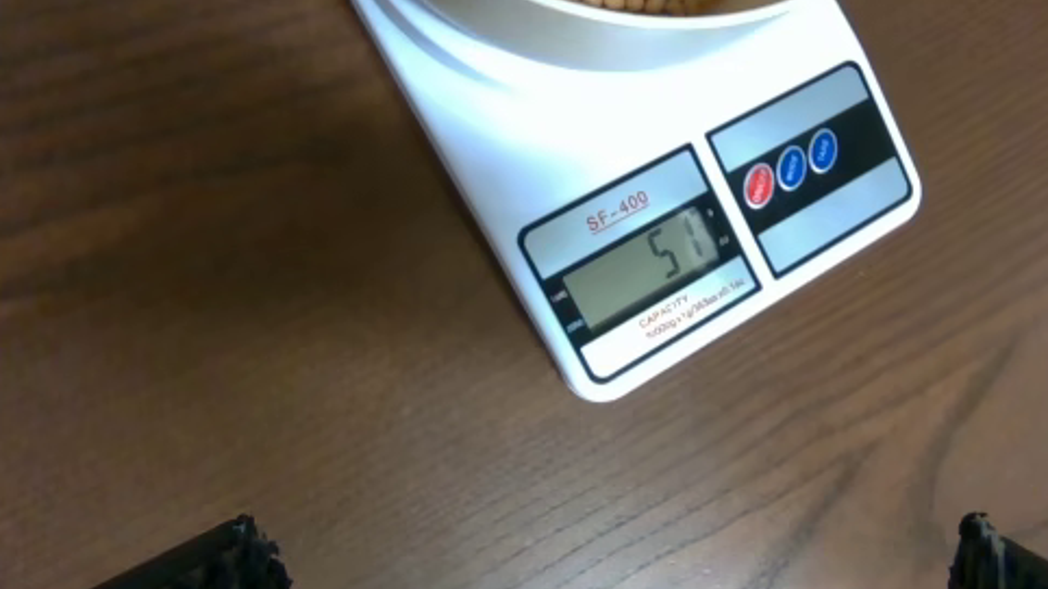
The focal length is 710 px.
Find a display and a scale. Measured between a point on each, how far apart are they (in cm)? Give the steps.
Display: pixel (666, 255), depth ≈ 23.1 cm
Scale: pixel (675, 188), depth ≈ 23.2 cm
Difference in the image plane ≈ 2.2 cm
Depth difference = 23.2 - 23.1 = 0.1 cm
Distance = sqrt(difference in the image plane^2 + depth difference^2) = sqrt(2.2^2 + 0.1^2) = 2.2 cm
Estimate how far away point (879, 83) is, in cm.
28.0
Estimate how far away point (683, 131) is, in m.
0.233
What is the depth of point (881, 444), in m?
0.262
